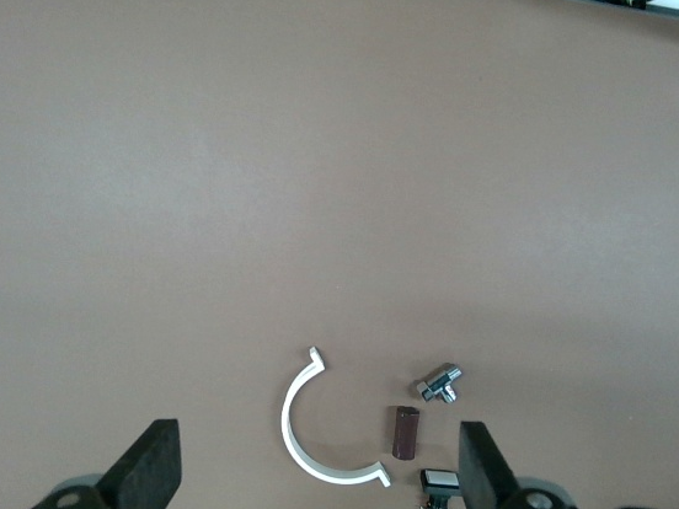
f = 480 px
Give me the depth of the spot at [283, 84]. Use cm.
About 60.2 cm.
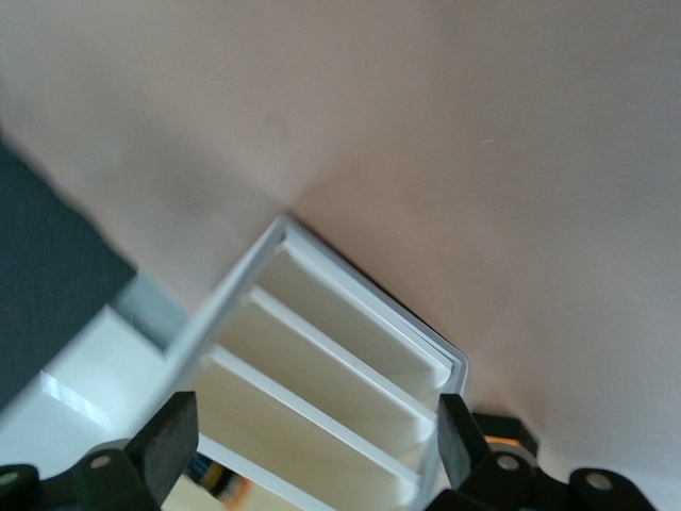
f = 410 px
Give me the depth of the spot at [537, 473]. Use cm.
About 10.5 cm.
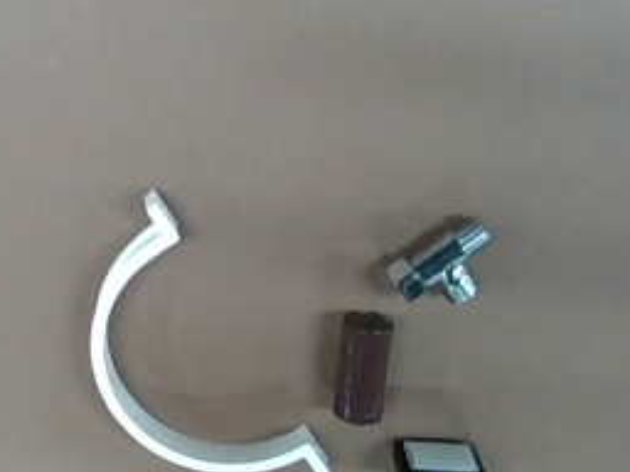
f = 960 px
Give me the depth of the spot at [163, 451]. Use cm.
About 56.3 cm.
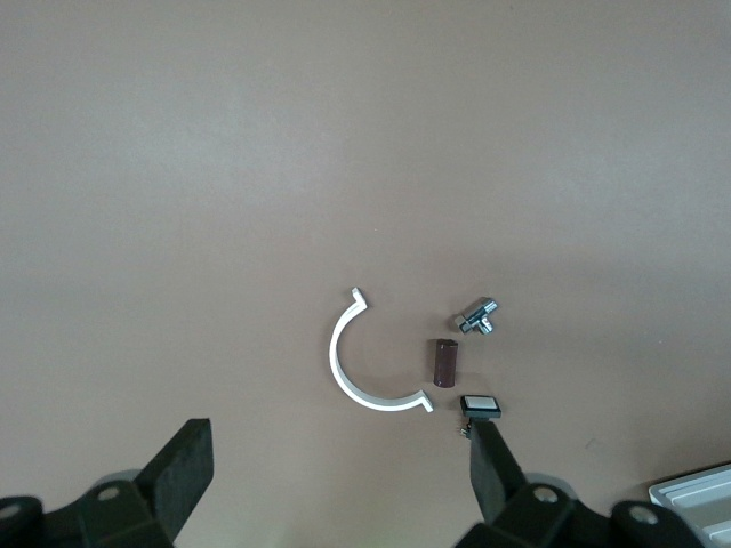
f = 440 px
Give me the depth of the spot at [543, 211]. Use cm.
About 58.5 cm.
